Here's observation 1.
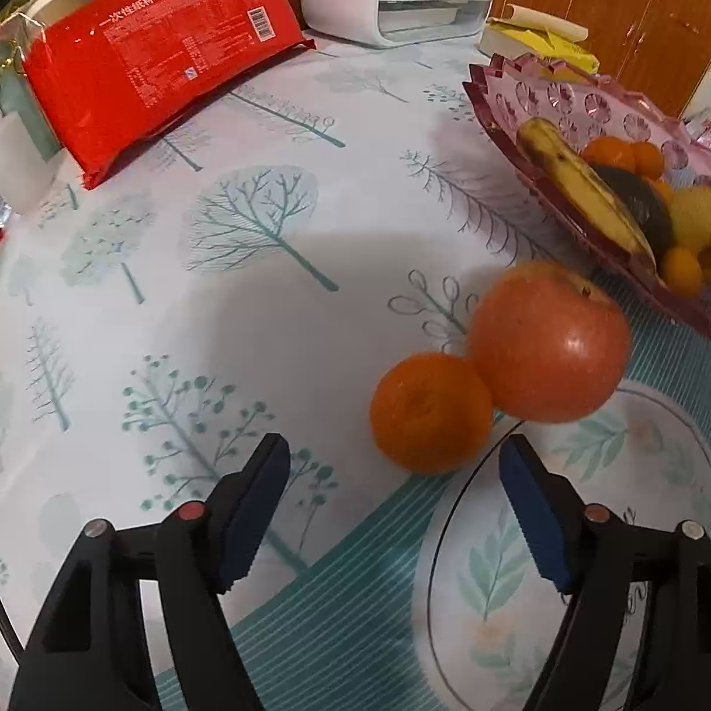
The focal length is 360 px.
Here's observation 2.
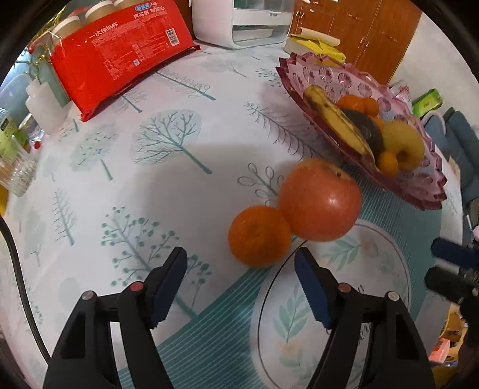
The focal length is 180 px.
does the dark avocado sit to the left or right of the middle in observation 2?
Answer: right
